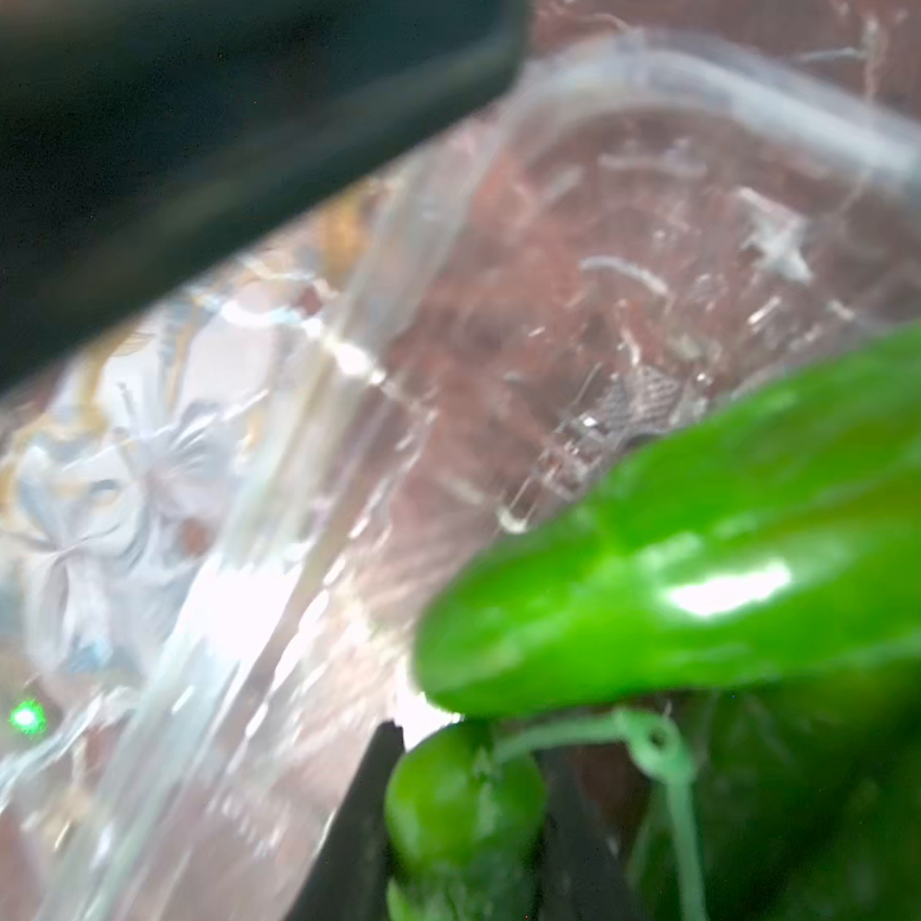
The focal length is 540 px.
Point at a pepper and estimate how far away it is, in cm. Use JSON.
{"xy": [460, 803], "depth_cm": 6.9}
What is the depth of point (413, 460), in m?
0.115
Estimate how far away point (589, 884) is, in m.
0.061
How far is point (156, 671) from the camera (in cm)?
13.5
